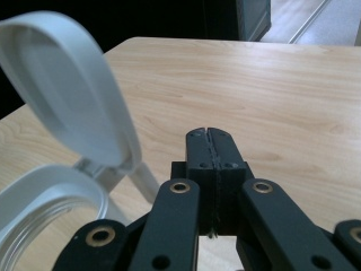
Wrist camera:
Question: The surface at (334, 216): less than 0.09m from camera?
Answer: no

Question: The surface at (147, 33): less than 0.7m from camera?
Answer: no

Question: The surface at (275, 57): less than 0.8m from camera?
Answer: yes

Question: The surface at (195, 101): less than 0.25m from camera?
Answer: no

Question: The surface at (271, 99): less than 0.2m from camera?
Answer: no

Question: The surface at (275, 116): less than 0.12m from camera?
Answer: no

